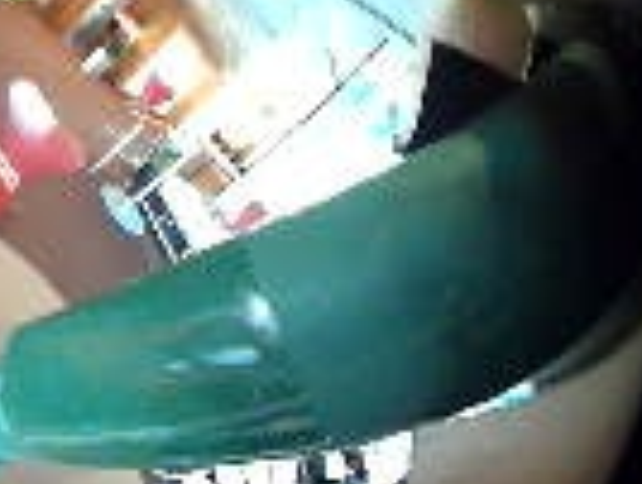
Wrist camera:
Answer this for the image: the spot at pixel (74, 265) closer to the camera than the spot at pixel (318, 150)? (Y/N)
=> Y
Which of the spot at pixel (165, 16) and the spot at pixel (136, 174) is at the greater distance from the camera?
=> The spot at pixel (165, 16) is farther.
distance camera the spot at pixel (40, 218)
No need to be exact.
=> It's about 1.8 meters away.
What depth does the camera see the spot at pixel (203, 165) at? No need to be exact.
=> Its depth is about 5.7 meters.
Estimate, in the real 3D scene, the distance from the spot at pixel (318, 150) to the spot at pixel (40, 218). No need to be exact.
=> Best guess: 3.9 meters.
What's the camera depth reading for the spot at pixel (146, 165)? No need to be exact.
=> Its depth is about 3.8 meters.
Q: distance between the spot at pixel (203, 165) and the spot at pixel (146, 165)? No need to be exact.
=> I'd say 1.9 meters.
